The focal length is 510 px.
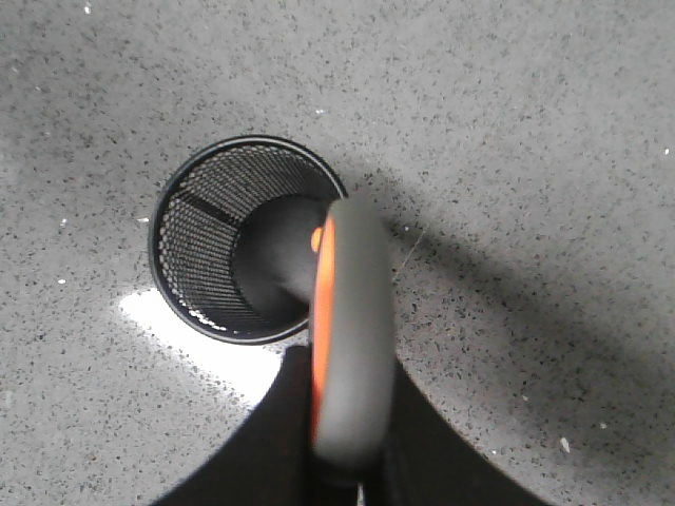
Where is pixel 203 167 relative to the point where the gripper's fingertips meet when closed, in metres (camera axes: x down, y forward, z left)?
(-0.065, 0.111, 0.062)

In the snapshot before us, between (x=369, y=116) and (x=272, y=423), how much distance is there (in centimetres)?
26.3

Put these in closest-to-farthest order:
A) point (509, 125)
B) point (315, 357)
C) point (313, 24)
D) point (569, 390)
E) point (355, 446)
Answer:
point (355, 446) → point (315, 357) → point (569, 390) → point (509, 125) → point (313, 24)

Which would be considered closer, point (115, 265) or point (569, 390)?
point (569, 390)

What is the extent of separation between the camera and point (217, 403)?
303mm

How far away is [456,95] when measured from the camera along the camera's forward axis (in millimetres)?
316

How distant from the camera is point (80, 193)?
33.3 centimetres

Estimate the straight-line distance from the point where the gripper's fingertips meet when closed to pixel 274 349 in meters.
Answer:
0.193

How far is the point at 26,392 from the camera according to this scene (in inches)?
12.47

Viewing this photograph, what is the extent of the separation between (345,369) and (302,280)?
0.231m

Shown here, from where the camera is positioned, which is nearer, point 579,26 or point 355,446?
point 355,446

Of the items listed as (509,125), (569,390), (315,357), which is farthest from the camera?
(509,125)

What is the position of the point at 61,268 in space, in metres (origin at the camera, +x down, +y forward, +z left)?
(0.016, 0.327, 0.176)

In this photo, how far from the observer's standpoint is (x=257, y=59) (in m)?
0.333

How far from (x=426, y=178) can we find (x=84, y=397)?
0.244m

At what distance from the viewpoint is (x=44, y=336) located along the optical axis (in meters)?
0.321

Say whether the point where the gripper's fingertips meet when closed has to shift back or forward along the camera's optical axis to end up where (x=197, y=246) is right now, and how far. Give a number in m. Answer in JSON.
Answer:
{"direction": "forward", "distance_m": 0.141}

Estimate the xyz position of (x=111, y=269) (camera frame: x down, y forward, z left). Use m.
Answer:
(0.017, 0.323, 0.143)

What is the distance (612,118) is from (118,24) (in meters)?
0.319

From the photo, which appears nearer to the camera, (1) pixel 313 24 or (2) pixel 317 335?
(2) pixel 317 335

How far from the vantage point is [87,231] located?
0.328m

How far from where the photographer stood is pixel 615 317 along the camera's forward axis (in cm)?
28.6

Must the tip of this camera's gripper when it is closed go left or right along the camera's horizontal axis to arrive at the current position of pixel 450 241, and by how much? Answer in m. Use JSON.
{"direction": "right", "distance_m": 0.063}

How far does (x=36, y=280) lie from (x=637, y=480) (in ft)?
1.197

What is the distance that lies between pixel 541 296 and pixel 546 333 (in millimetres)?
20

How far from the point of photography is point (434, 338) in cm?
29.5

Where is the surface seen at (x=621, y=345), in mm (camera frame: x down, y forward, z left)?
(56, 283, -152)
